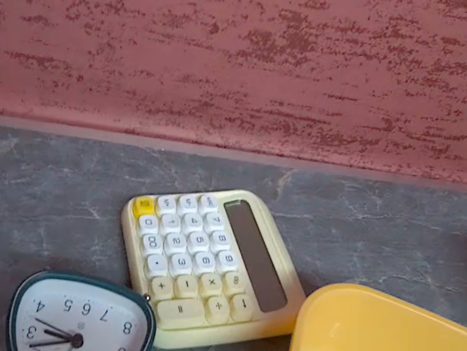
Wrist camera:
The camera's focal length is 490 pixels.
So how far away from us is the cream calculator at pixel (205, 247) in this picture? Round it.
It's 38 cm away.
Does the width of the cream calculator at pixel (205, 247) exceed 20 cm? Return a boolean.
False
